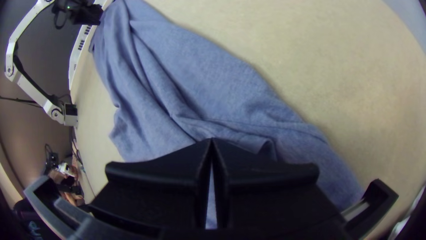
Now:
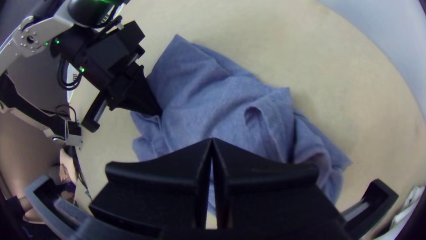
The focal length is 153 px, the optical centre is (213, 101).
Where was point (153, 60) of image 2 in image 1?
hidden
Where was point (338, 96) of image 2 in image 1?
[288, 28]
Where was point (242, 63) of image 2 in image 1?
[177, 16]
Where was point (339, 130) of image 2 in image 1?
[292, 73]
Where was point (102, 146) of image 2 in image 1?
[88, 119]
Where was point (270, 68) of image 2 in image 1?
[201, 13]
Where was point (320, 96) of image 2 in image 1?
[258, 30]
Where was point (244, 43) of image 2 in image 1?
out of view
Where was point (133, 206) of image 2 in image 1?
on the gripper
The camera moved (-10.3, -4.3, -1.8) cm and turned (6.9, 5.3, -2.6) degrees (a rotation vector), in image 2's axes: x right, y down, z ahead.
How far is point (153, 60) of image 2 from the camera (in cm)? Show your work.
Match in image 1: hidden, so can't triangulate
Estimated depth: about 27.8 cm
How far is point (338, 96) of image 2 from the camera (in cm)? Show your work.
Match in image 1: (288, 28)
Lens distortion: too large to triangulate
Estimated depth: about 14.9 cm
